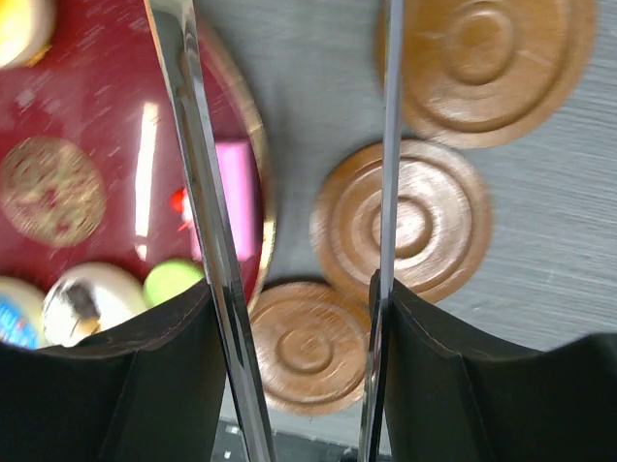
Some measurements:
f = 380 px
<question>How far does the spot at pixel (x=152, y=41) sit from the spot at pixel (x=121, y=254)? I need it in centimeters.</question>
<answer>Somewhere around 13.7cm.</answer>
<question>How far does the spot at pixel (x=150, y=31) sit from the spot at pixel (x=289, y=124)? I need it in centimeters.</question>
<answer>Somewhere around 9.2cm.</answer>
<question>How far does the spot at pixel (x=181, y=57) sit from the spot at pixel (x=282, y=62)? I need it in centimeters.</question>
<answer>Somewhere around 13.2cm.</answer>
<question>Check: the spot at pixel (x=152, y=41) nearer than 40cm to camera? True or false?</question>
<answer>true</answer>
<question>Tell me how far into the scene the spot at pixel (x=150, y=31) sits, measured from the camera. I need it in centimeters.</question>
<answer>That's 21.1cm.</answer>
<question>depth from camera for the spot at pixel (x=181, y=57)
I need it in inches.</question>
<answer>Estimated at 3.8in.</answer>
